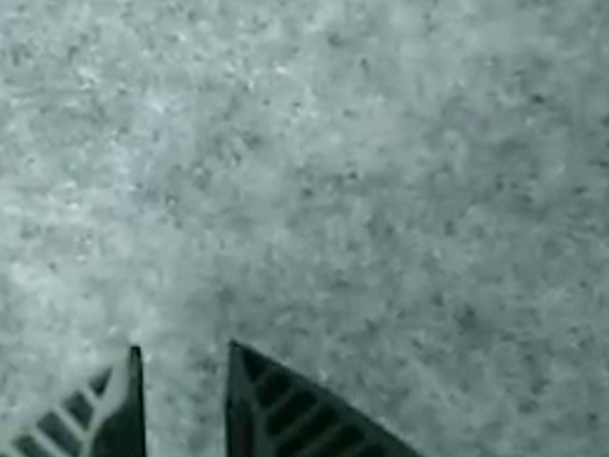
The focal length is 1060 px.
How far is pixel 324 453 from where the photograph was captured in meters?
0.108

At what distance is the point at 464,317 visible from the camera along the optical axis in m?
0.148

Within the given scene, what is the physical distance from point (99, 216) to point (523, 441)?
6.6 cm

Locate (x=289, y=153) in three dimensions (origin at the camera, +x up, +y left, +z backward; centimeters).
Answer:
(1.0, 0.2, -14.6)

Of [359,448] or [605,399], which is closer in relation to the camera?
[359,448]

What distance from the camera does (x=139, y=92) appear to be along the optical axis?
143mm

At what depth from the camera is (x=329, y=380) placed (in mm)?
147

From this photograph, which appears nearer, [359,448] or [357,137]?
[359,448]

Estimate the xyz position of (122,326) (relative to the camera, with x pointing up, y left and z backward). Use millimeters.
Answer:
(-14, 25, -145)

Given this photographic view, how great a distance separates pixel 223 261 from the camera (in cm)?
14.5

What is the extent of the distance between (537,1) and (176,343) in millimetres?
69

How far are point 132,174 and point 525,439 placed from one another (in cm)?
6.6

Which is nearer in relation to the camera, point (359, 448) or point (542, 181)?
point (359, 448)

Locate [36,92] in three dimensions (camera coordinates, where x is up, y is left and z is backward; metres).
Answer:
(0.019, 0.037, -0.142)

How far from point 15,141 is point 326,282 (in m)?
0.047

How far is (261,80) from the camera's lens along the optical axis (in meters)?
0.145

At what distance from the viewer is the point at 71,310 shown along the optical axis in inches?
5.67

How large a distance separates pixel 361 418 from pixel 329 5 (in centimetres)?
6.1

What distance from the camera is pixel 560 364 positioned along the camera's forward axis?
0.490ft

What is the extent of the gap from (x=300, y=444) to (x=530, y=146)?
0.198ft

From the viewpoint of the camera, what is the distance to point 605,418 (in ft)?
0.493
